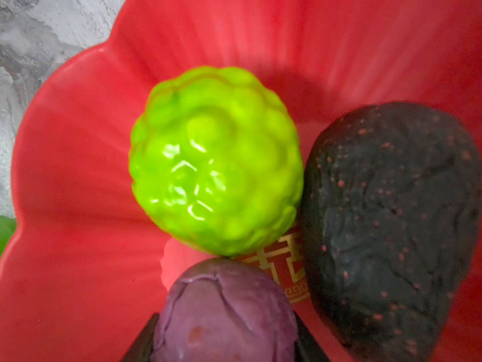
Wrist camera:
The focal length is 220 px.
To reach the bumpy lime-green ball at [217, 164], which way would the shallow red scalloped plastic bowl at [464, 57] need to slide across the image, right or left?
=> Left
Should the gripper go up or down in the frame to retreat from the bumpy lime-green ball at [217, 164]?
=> Down
